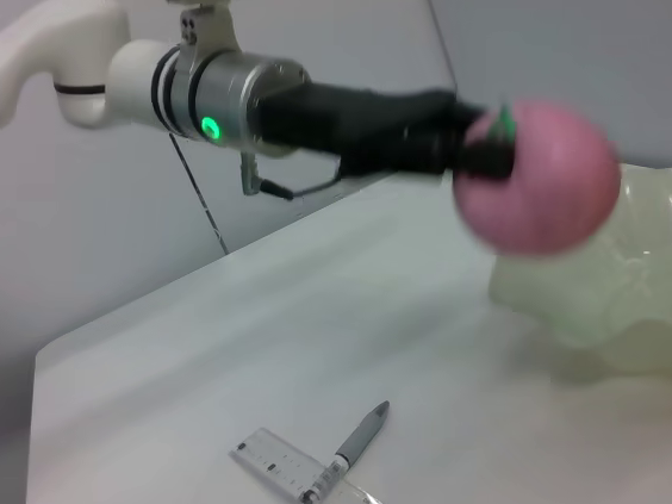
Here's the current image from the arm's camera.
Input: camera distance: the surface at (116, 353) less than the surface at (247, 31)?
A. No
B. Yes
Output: B.
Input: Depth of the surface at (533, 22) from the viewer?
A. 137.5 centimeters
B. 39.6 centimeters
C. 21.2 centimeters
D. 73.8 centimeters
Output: D.
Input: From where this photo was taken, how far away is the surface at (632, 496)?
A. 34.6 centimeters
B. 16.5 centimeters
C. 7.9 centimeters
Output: A.
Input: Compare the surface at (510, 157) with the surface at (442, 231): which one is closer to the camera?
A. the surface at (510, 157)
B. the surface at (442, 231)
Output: A.
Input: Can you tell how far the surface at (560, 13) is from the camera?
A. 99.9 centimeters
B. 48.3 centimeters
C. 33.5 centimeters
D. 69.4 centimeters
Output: D.
